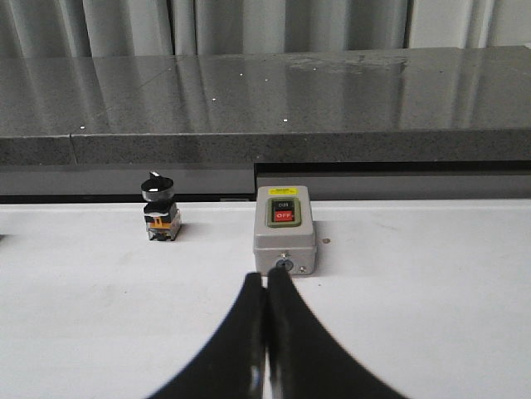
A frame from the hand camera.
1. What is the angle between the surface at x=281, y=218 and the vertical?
88 deg.
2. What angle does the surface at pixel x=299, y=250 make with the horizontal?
88 deg.
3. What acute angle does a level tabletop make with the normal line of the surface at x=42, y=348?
90 deg.
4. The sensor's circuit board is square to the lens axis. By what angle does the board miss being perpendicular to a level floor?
29 deg.
